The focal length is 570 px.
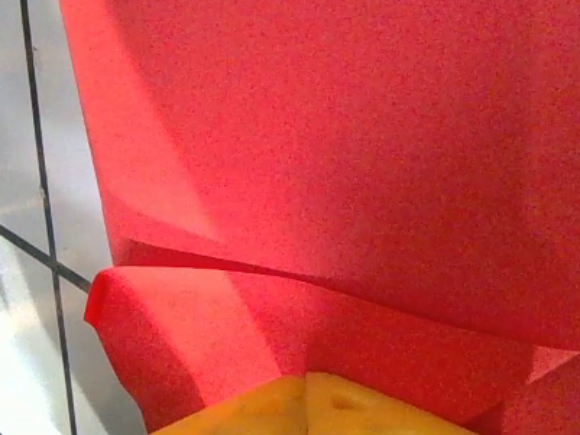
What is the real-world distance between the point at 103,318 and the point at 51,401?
0.073 m

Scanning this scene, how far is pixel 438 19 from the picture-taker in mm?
64

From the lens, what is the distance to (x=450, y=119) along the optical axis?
6.6 centimetres

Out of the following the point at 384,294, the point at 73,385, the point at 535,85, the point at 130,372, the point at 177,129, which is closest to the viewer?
the point at 535,85

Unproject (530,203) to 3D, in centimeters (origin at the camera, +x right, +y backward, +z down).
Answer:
(2.6, -6.2, -0.2)

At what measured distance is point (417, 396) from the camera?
0.264 feet

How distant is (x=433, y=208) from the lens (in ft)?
0.233

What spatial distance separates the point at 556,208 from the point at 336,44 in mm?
34

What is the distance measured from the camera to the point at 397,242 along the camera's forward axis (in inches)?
2.99

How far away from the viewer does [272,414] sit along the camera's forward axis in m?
0.077

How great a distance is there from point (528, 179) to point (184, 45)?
2.41 inches

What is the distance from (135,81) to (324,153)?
1.84 inches

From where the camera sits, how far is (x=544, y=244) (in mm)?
62

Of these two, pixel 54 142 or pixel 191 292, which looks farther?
pixel 54 142

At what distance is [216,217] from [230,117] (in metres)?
0.019

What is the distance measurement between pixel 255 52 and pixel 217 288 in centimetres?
4.3

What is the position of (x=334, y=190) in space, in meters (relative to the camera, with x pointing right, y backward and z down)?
(0.006, -0.081, -0.004)

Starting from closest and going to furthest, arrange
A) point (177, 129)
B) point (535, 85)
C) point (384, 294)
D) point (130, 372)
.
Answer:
point (535, 85) → point (384, 294) → point (177, 129) → point (130, 372)

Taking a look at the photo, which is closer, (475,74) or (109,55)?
(475,74)

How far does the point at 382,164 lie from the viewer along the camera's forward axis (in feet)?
0.244

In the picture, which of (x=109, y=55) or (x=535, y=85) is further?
(x=109, y=55)

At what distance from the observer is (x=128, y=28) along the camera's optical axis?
0.105 meters

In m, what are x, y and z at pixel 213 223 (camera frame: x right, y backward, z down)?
(-0.014, -0.102, 0.001)
